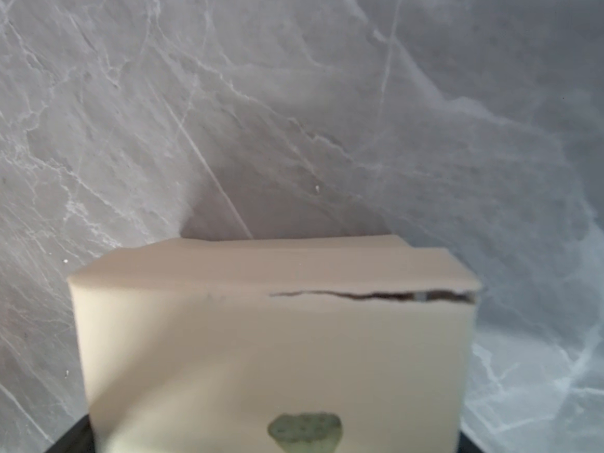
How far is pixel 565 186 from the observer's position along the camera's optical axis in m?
0.120

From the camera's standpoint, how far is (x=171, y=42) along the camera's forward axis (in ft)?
0.414

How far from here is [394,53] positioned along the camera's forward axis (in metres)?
0.119

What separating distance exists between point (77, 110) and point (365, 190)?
0.119 metres

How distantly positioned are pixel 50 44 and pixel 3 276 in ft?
0.332

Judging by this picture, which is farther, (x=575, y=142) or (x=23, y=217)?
(x=23, y=217)

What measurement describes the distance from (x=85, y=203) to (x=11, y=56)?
64mm

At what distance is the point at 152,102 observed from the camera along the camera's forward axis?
13.0cm

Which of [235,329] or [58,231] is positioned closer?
[235,329]

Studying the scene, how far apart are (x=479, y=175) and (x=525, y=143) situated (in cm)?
1.6

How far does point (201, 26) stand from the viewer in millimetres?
124

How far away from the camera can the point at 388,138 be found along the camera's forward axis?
4.85 inches

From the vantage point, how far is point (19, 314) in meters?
0.153

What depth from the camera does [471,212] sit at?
12.4 centimetres

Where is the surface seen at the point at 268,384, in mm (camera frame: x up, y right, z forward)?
(-32, -8, 74)

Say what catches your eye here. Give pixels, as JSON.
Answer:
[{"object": "skewed lid", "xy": [295, 265]}]

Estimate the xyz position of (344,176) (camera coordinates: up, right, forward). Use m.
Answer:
(0.016, 0.014, 0.127)

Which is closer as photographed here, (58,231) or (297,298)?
(297,298)
